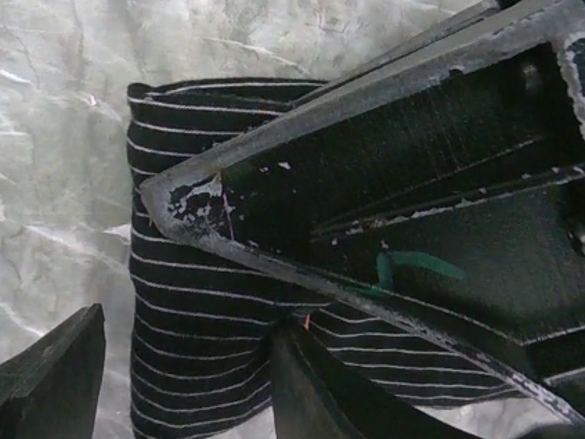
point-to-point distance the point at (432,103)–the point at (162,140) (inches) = 2
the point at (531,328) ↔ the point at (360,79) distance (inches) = 2
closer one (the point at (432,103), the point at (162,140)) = point at (432,103)
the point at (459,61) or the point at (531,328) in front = point at (459,61)
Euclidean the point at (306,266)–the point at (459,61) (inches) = 2
